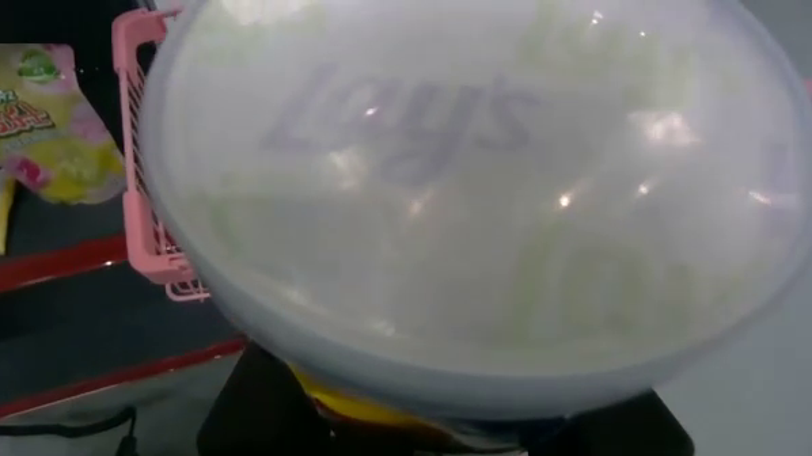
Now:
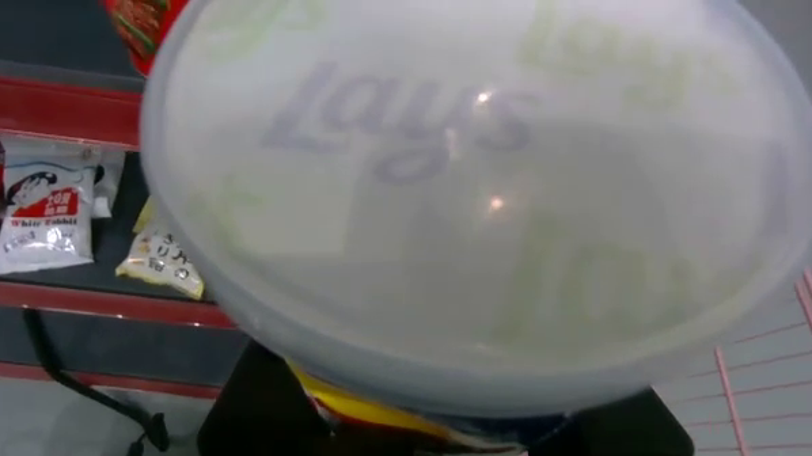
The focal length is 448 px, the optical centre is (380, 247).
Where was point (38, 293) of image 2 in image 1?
out of view
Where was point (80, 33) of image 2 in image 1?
out of view
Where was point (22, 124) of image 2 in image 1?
out of view
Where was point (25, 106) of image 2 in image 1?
out of view
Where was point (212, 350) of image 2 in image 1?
[95, 341]
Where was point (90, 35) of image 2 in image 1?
out of view
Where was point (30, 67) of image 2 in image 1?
out of view
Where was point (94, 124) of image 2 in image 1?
out of view
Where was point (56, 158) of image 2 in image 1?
out of view
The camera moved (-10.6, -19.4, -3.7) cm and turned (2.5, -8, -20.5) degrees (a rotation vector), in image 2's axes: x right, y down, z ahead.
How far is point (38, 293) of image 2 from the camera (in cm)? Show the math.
Match in image 1: out of view, so can't triangulate
Depth by eye ≈ 65.5 cm
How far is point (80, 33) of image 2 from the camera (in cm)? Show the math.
Match in image 1: out of view, so can't triangulate
Depth by eye ≈ 30.4 cm
